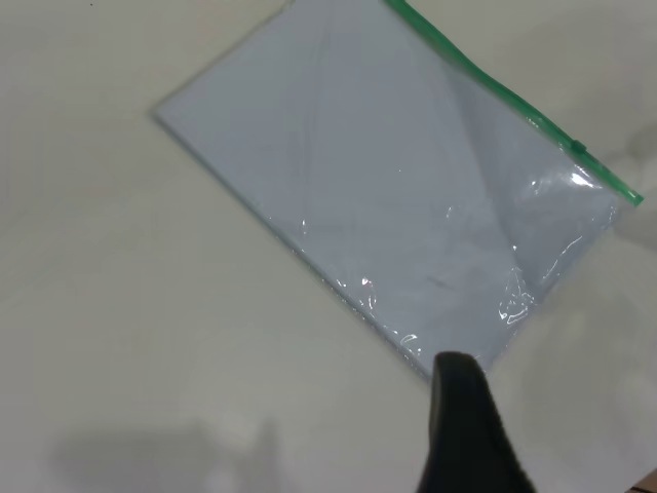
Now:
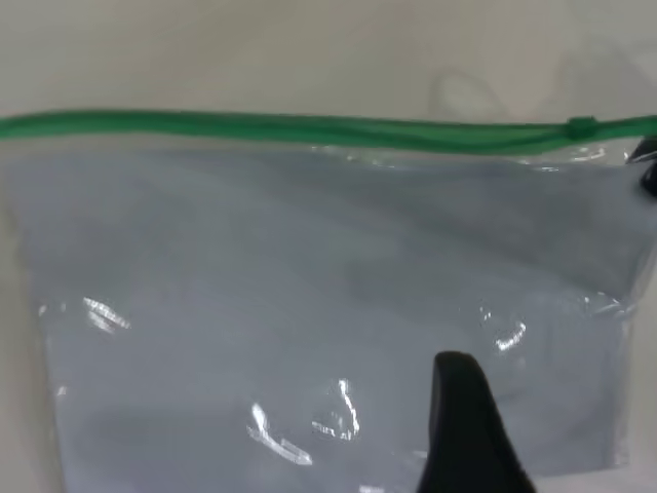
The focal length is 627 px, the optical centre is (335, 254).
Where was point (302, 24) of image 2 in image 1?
out of view
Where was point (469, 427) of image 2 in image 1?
on the gripper
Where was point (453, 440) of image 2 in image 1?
on the gripper
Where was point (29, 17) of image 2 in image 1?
out of view
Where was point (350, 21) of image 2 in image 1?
out of view
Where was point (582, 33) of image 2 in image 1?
out of view
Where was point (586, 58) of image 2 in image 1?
out of view
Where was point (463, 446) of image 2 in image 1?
on the gripper
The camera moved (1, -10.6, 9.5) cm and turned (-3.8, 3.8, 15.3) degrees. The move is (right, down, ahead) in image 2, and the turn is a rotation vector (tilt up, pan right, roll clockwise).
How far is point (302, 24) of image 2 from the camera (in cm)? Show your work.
Match in image 1: out of view, so can't triangulate
Depth by eye ≈ 37.6 cm
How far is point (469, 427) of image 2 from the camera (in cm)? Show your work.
Match in image 1: it moves with the camera, so can't triangulate
Depth by eye ≈ 9.5 cm
